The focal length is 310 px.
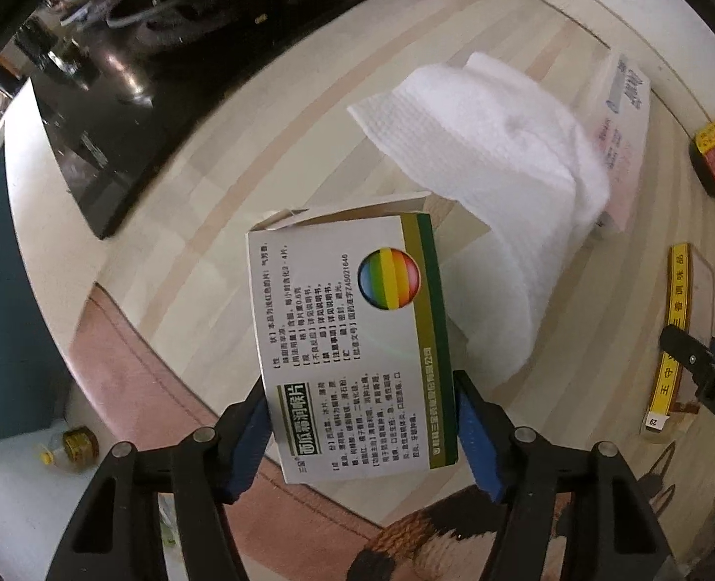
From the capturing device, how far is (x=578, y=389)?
132 millimetres

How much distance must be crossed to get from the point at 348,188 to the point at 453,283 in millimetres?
72

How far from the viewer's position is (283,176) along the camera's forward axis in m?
0.15

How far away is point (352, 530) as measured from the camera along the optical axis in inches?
4.86

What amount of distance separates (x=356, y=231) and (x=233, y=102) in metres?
0.14

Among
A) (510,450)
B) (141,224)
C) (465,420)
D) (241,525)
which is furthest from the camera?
(141,224)

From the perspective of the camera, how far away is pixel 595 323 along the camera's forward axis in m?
0.14

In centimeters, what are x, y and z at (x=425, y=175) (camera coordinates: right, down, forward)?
(3.7, -6.3, 15.3)

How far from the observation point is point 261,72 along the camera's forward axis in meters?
0.16

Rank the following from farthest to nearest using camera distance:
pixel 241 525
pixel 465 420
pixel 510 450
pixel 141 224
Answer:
pixel 141 224
pixel 241 525
pixel 465 420
pixel 510 450

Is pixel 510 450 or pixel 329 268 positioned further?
pixel 329 268

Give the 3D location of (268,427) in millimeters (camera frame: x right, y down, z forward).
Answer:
(-30, 46, 91)

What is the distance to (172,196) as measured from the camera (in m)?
0.15

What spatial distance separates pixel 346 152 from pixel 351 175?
1.5 cm

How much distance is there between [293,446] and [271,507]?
7.4 centimetres

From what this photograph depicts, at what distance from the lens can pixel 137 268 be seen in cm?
14.3

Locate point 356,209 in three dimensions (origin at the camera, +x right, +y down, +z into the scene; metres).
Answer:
(0.000, -0.029, 0.106)

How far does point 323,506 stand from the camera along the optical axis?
12.6cm

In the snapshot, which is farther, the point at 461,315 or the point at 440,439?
the point at 461,315

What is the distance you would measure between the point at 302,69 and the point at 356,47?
0.04 m

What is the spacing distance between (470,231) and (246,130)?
0.466 feet

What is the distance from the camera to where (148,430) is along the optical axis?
0.13 m

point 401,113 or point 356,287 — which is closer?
point 356,287
